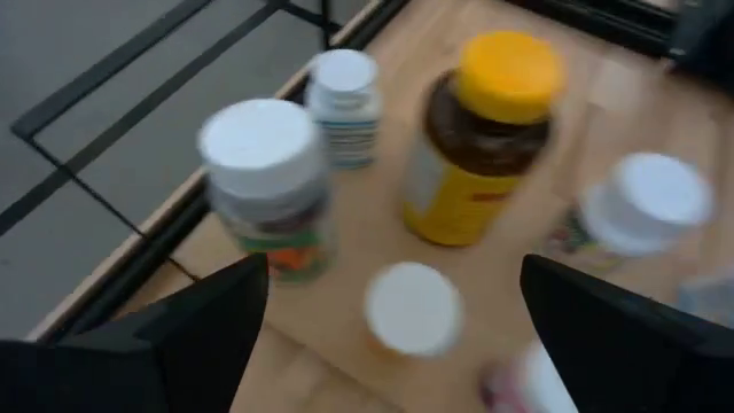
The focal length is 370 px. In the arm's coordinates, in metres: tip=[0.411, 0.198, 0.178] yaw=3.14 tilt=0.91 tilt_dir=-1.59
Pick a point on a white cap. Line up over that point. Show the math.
White cap: at (414, 299)
Going straight down, the gripper lands at: (389, 336)
Offset right in the image ≈ 0.013 m
Offset up in the image ≈ 0.017 m
Image right, in the arm's axes = (cos(yaw), sin(yaw)) = (cos(3.14), sin(3.14)) = (-1.000, 0.002)
Image up, in the arm's axes = (-sin(yaw), cos(yaw)) = (-0.002, -1.000)
Move = offset right × image right + offset up × image up = 0.013 × (-1.000, 0.002) + 0.017 × (-0.002, -1.000) = (-0.013, -0.017) m
Goal = tip + move = (0.411, 0.198) + (-0.013, -0.017) = (0.398, 0.181) m
Distance to move = √((-0.013)² + (-0.017)²) = 0.021 m
Lined up already (within 0.02 m)? 0.021 ≥ 0.02, so no
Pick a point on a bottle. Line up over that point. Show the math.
Bottle: at (485, 133)
Going straight down, the gripper lands at: (389, 336)
Offset right in the image ≈ 0.046 m
Offset up in the image ≈ 0.083 m
Image right, in the arm's axes = (cos(yaw), sin(yaw)) = (cos(3.14), sin(3.14)) = (-1.000, 0.002)
Image up, in the arm's axes = (-sin(yaw), cos(yaw)) = (-0.002, -1.000)
Move = offset right × image right + offset up × image up = 0.046 × (-1.000, 0.002) + 0.083 × (-0.002, -1.000) = (-0.046, -0.083) m
Goal = tip + move = (0.411, 0.198) + (-0.046, -0.083) = (0.365, 0.115) m
Distance to move = √((-0.046)² + (-0.083)²) = 0.095 m
Lined up already (within 0.02 m)? 0.095 ≥ 0.02, so no
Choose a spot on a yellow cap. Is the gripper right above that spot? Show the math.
Yellow cap: at (510, 79)
Going straight down, the gripper lands at: (389, 336)
Offset right in the image ≈ 0.052 m
Offset up in the image ≈ 0.091 m
Image right, in the arm's axes = (cos(yaw), sin(yaw)) = (cos(3.14), sin(3.14)) = (-1.000, 0.002)
Image up, in the arm's axes = (-sin(yaw), cos(yaw)) = (-0.002, -1.000)
Move = offset right × image right + offset up × image up = 0.052 × (-1.000, 0.002) + 0.091 × (-0.002, -1.000) = (-0.052, -0.091) m
Goal = tip + move = (0.411, 0.198) + (-0.052, -0.091) = (0.359, 0.107) m
Distance to move = √((-0.052)² + (-0.091)²) = 0.105 m
Lined up (within 0.02 m)? 0.105 ≥ 0.02, so no
